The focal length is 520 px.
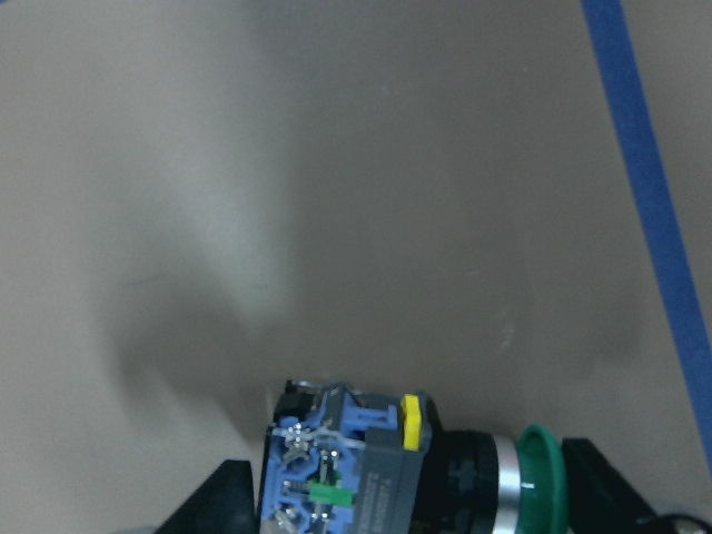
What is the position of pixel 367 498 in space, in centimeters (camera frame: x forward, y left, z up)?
(13.1, -0.2, -5.8)

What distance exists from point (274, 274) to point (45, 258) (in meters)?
0.07

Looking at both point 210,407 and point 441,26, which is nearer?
point 441,26

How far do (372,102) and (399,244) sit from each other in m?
0.04

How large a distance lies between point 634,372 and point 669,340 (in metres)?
0.01

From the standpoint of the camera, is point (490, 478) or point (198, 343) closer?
point (490, 478)

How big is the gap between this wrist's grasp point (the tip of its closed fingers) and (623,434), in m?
0.07

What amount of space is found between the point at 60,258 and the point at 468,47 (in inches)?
5.12

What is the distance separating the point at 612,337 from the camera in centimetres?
15.5

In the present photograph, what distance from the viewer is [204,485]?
12.3 centimetres

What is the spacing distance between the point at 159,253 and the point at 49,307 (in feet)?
0.12

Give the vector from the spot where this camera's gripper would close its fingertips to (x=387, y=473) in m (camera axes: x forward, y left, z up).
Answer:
(-0.031, 0.005, 0.006)

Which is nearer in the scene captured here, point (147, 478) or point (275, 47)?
point (275, 47)

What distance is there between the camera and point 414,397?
0.14m

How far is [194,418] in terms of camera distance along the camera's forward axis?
160 millimetres

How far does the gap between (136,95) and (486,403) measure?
0.14 m

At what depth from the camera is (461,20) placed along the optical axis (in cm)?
13.7

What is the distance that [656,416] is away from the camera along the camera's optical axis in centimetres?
16.0

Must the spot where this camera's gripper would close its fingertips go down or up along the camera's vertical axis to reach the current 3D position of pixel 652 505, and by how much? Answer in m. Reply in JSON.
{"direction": "down", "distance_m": 0.019}

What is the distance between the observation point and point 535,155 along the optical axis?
0.14m

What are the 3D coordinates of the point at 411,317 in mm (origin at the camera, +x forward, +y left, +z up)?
(153, -15, -14)

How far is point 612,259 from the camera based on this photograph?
0.492ft

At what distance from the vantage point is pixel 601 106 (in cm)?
14.2

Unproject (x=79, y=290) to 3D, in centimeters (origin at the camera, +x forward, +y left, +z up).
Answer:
(15.2, 8.2, -0.6)

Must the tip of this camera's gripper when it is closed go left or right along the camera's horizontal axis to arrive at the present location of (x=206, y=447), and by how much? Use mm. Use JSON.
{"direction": "left", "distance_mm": 60}
